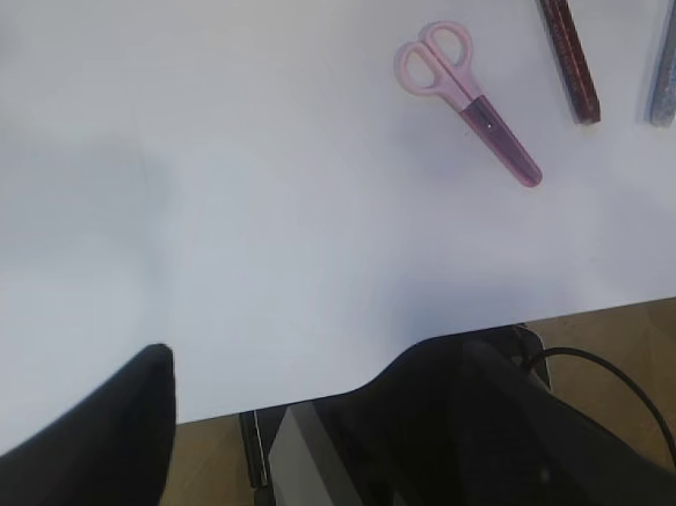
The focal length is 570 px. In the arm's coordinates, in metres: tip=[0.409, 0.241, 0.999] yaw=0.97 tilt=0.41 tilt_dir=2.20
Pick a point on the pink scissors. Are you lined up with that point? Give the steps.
Pink scissors: at (456, 83)
Where the gripper would land: (255, 289)
Error right in the image ≈ 0.129 m
Error up in the image ≈ 0.134 m
Image right, in the arm's axes = (cos(yaw), sin(yaw)) = (cos(0.97), sin(0.97)) = (0.565, 0.825)
Image up, in the arm's axes = (-sin(yaw), cos(yaw)) = (-0.825, 0.565)
Move = error right * image right + error up * image up = 0.129 * (0.565, 0.825) + 0.134 * (-0.825, 0.565) = (-0.038, 0.182) m
Target = tip + move = (0.409, 0.241) + (-0.038, 0.182) = (0.371, 0.423) m
Length of the move = sqrt((-0.038)^2 + 0.182^2) = 0.186 m
Lined up (within 0.02 m)? 0.186 >= 0.02, so no
